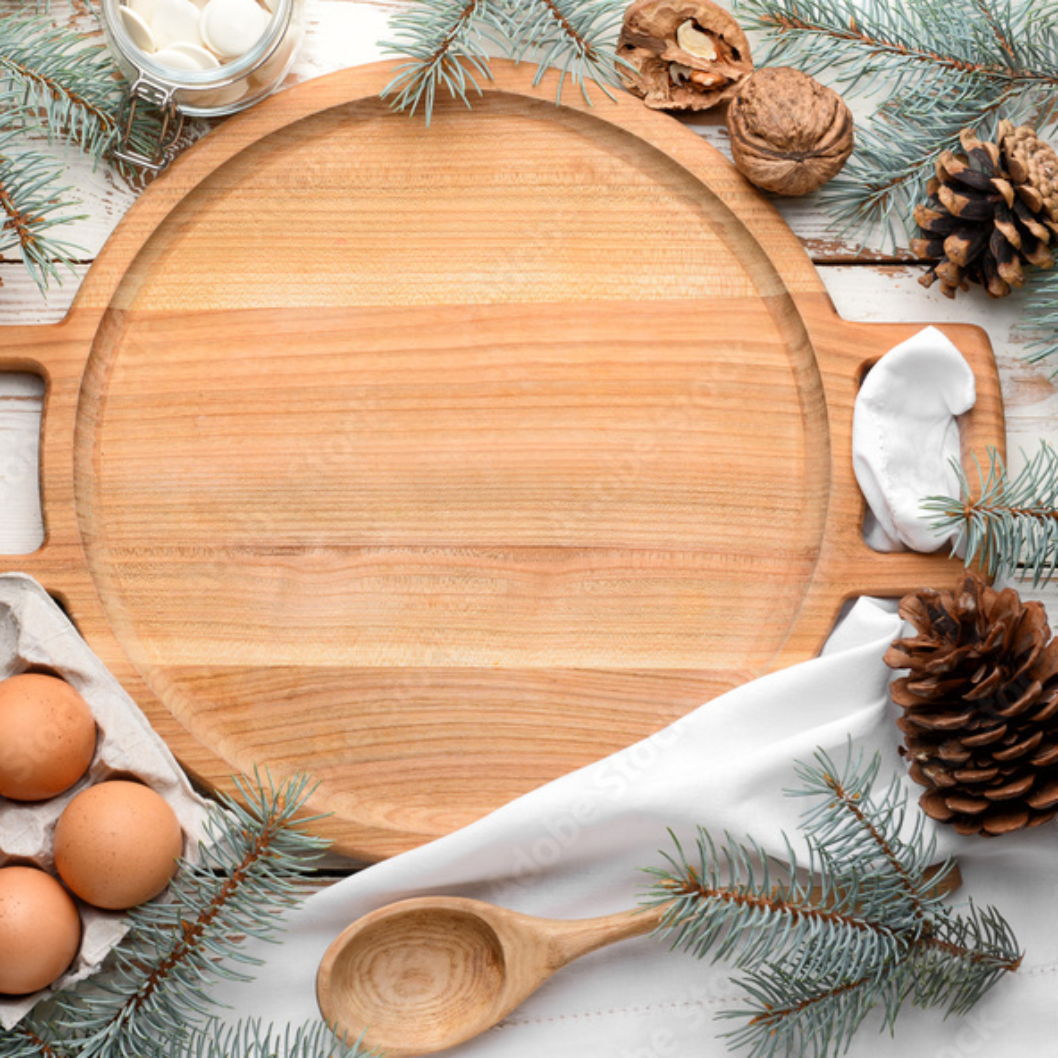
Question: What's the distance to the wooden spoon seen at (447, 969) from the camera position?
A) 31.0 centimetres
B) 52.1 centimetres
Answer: B

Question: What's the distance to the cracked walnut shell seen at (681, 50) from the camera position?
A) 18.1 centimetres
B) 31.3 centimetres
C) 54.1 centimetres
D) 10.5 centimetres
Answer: C

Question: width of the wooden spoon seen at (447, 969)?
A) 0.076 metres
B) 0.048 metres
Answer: B

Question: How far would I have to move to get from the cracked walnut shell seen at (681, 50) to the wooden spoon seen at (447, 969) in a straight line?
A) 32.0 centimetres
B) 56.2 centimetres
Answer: A

